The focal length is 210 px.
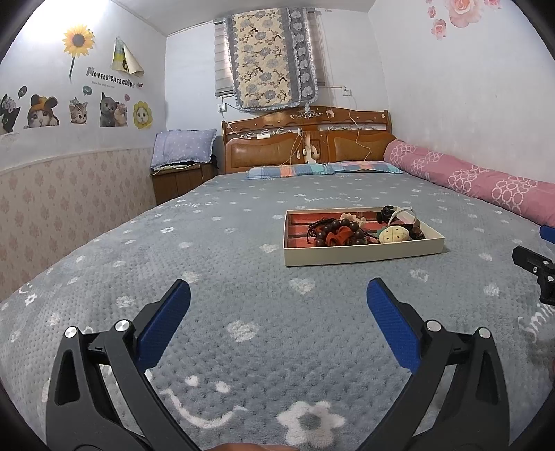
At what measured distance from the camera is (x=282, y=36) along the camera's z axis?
5.493 feet

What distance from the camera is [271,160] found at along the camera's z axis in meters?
1.991

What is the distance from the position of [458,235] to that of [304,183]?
958mm

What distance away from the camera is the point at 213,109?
2050mm

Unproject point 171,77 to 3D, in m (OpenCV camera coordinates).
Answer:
(-1.286, -1.732, 1.924)

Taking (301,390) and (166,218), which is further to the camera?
(166,218)

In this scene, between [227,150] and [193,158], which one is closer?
[193,158]

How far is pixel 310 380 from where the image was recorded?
0.155 metres

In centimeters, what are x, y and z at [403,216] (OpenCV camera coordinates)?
(35.0, -1.3, 52.3)

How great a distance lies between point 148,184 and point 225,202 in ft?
4.742

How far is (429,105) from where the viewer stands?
46.95 inches

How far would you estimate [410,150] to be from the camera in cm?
150.5

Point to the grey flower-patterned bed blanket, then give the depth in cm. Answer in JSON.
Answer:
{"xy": [207, 250], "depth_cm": 44.8}

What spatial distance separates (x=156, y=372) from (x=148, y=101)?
8.007 ft

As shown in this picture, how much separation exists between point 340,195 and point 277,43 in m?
1.976

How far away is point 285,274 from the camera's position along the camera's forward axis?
13.72 inches

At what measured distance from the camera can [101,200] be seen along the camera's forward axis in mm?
1214
